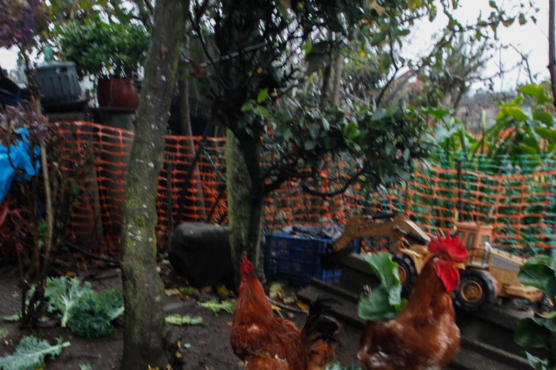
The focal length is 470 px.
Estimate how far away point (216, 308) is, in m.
3.613
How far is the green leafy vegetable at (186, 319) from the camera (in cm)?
333.6
